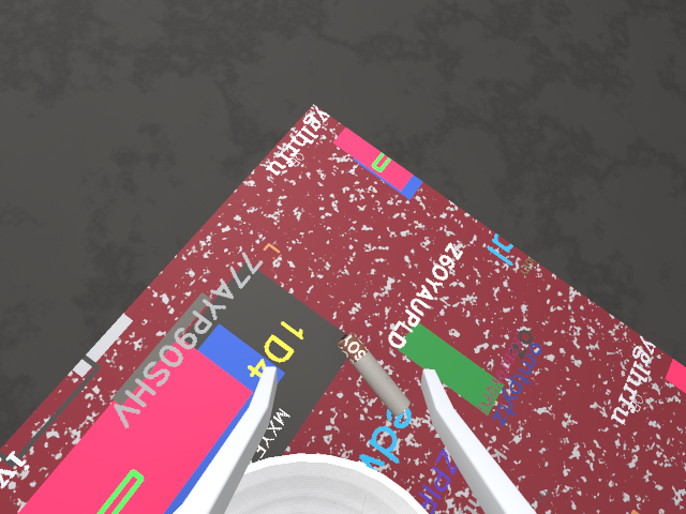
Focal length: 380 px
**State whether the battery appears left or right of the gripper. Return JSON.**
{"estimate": "right"}

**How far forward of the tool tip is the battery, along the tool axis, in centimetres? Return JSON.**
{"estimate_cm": 1.2}

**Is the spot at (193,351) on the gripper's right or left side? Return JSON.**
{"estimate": "left"}

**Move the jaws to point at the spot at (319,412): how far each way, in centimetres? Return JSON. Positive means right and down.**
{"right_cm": -1.4, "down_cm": 2.7}

